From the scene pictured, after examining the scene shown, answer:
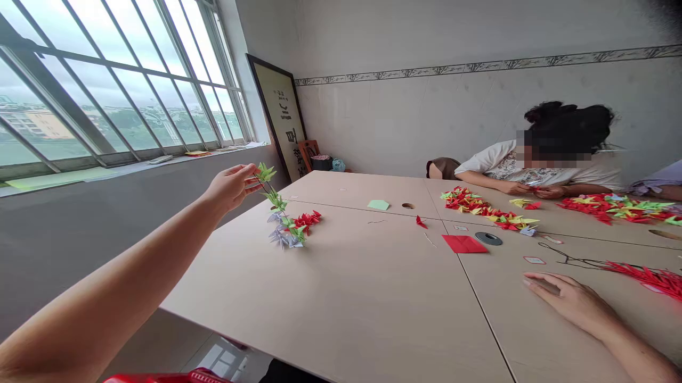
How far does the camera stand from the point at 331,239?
0.49m

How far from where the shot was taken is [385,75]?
163.6 centimetres

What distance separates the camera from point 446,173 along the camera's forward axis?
1112 mm

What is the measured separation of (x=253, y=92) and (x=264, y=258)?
1721 mm

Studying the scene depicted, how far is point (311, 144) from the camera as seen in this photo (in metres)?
2.23

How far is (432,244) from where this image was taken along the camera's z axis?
478 mm

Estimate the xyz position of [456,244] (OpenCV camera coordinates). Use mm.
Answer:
(347, 197, 479)

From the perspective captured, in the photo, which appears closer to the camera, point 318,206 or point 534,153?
point 318,206

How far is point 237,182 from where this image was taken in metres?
0.29

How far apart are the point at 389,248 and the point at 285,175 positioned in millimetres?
1676

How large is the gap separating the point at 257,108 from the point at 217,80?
1.093 feet

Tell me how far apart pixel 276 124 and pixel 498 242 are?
6.220ft

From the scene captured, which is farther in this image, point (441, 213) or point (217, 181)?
point (441, 213)

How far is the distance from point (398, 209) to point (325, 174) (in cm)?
54.2

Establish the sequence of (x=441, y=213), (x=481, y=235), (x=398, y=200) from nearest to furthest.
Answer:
(x=481, y=235) → (x=441, y=213) → (x=398, y=200)

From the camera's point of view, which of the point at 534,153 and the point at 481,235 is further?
the point at 534,153

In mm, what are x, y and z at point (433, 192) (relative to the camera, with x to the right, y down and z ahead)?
(496, 4, 852)

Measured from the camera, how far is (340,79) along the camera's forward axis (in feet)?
5.62

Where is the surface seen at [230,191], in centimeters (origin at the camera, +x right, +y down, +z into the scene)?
(-17.7, -0.1, 28.3)

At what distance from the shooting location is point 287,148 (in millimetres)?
1870

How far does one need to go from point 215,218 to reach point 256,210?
42.4cm

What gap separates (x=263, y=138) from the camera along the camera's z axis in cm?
174.1

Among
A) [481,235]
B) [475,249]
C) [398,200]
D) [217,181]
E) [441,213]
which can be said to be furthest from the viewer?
[398,200]
